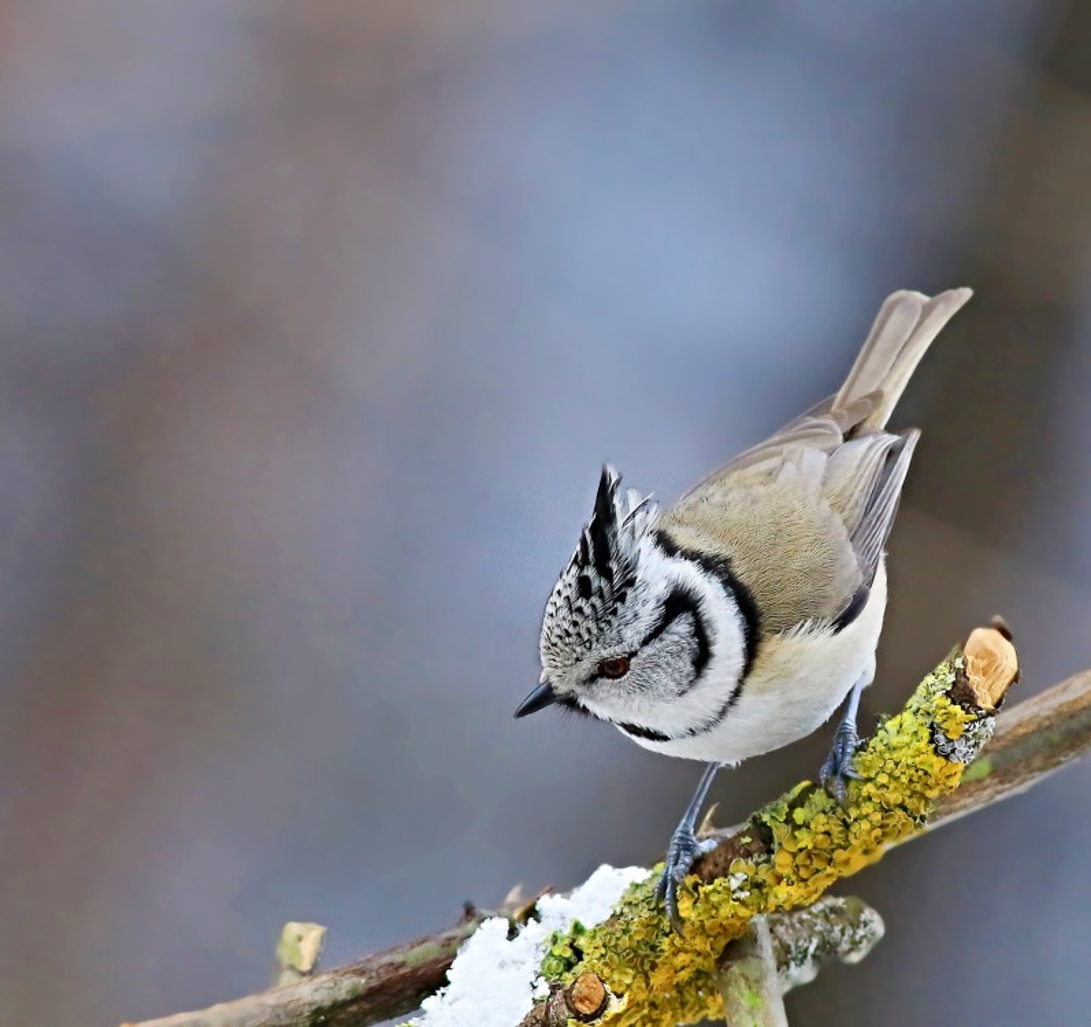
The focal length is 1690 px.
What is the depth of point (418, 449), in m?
0.35
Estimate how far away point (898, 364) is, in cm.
31.9
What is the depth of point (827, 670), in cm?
26.8
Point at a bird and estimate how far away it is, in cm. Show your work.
Location: (745, 585)
Edges: (657, 897), (958, 289)
Size in pixels = sqrt((958 - 657)**2 + (897 - 289)**2) = 678 px
True size ~ 10.8 cm
Distance = focal length * true size / size in pixels = 1690 * 10.8 / 678 = 26.9 cm
